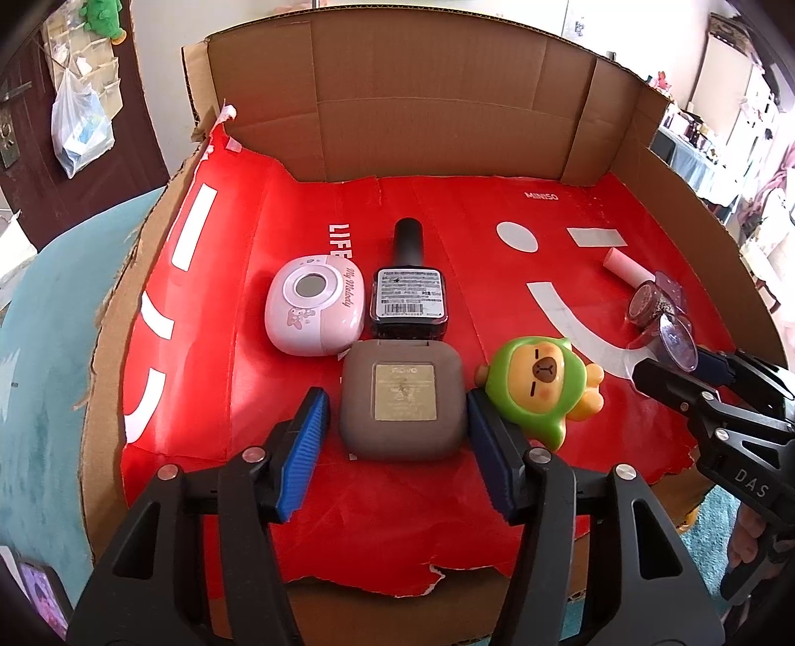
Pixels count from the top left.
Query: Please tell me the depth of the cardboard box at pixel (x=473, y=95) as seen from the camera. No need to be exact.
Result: About 17 cm
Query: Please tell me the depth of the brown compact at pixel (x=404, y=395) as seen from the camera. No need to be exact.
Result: About 11 cm
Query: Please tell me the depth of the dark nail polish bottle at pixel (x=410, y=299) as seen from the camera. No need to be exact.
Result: About 13 cm
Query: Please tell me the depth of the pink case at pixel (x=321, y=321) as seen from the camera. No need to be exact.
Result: About 12 cm
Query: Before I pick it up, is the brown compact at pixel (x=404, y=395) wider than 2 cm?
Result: Yes
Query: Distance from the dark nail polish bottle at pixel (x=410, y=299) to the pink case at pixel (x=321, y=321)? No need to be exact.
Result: About 4 cm
